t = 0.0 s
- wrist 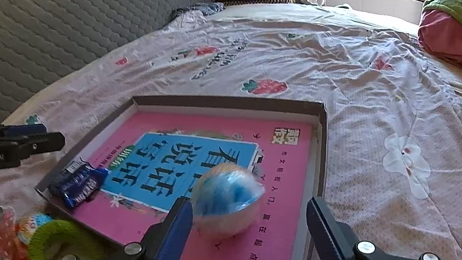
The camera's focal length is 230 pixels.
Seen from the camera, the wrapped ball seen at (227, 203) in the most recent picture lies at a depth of 0.143 meters.
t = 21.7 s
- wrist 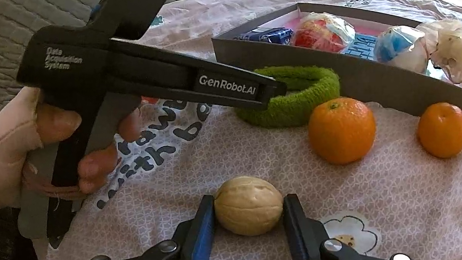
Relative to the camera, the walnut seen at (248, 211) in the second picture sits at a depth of 0.101 meters.
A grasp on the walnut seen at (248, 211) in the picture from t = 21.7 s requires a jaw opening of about 0.032 meters.
